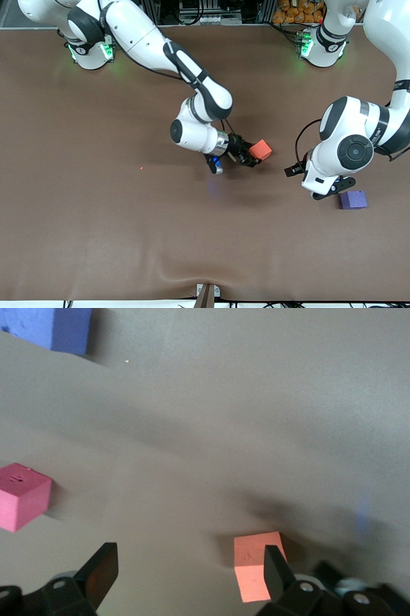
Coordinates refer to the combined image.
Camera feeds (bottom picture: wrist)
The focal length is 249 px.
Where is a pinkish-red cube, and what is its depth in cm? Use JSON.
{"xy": [22, 494], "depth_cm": 31.4}
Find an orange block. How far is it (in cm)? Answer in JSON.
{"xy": [256, 571], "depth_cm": 29.1}
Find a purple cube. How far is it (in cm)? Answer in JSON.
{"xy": [57, 328], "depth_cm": 23.9}
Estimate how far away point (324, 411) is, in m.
0.282
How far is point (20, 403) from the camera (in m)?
0.326
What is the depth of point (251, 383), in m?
0.281
